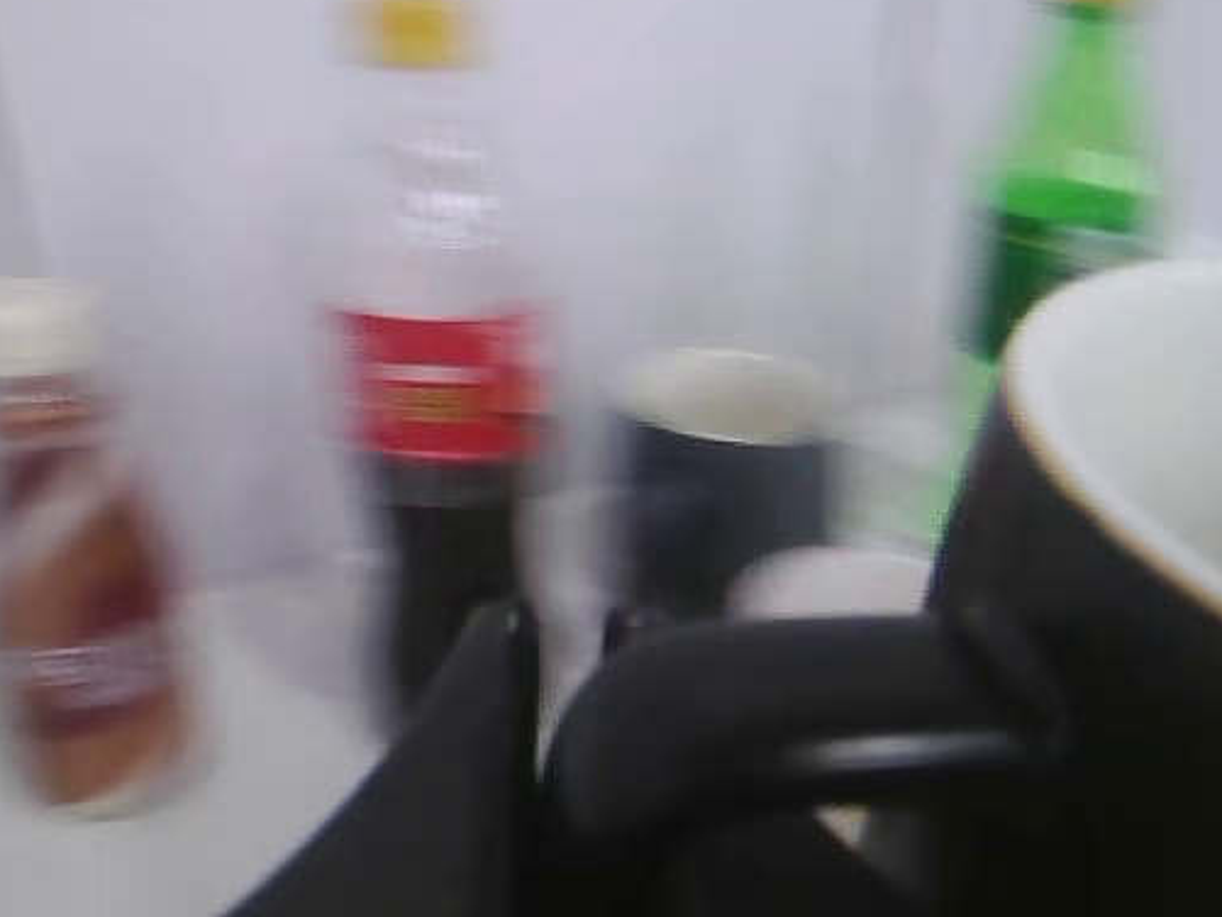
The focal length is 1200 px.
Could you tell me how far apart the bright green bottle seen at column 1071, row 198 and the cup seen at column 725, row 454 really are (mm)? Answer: 155 millimetres
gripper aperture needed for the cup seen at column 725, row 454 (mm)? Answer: 74 millimetres
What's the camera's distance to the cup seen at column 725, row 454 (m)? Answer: 0.415 metres
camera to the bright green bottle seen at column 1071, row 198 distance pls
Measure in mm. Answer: 430 millimetres
